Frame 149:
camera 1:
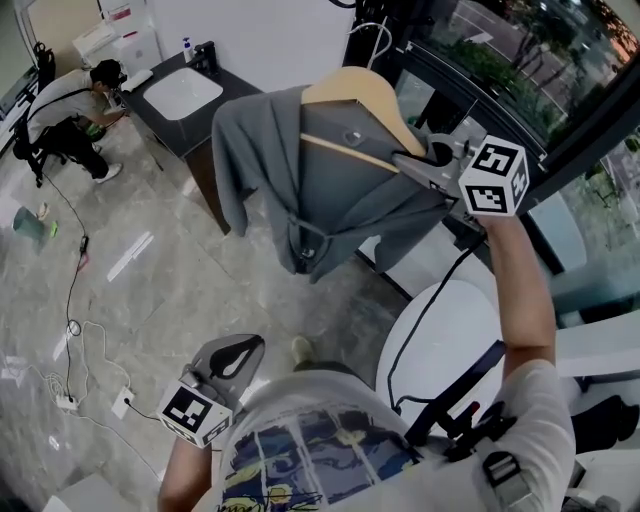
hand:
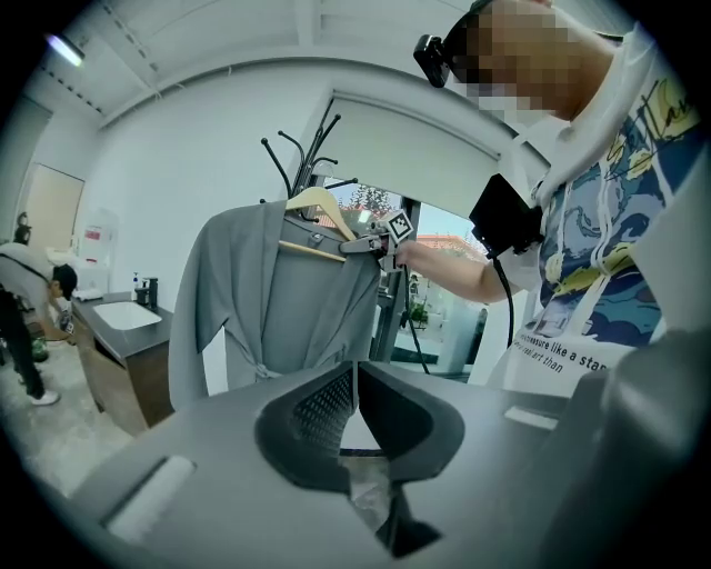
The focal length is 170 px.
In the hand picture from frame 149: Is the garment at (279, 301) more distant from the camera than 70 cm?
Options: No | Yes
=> No
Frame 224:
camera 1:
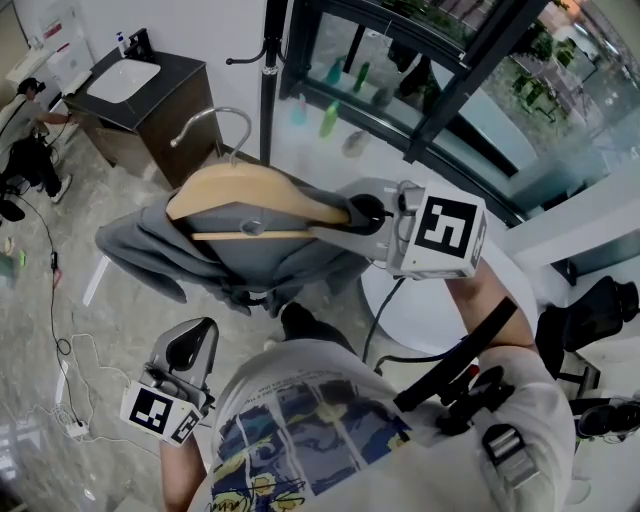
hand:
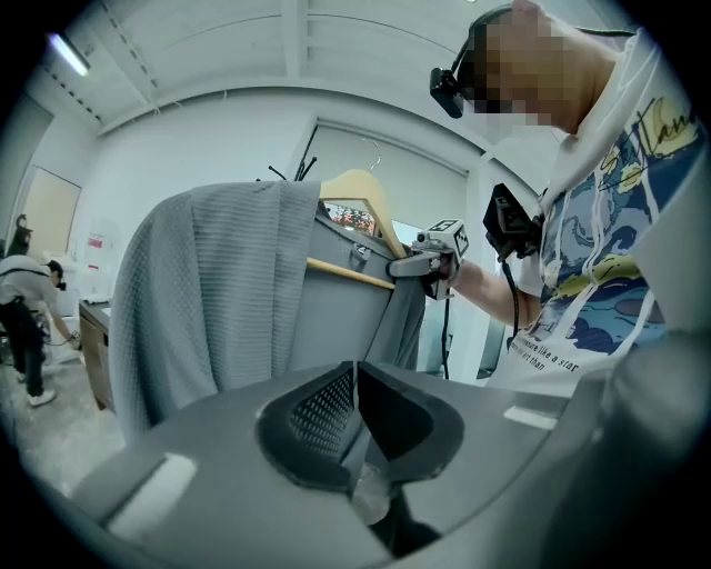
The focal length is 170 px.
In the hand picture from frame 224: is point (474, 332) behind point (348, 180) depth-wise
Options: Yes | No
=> Yes
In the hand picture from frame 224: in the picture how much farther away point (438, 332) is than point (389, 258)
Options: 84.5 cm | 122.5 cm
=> 122.5 cm
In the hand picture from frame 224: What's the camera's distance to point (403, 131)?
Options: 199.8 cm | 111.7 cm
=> 111.7 cm
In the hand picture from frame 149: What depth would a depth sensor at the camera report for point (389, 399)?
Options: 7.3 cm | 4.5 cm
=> 7.3 cm
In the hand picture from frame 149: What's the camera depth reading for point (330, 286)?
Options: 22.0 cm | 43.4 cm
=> 43.4 cm
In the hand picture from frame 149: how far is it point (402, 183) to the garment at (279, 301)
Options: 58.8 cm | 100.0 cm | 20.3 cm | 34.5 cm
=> 100.0 cm
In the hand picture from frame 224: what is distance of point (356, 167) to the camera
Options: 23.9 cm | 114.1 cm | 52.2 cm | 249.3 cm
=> 114.1 cm
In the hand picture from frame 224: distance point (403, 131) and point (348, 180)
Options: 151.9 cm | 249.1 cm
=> 151.9 cm
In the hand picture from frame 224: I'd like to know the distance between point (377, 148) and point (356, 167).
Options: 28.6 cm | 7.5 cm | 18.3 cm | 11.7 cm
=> 28.6 cm
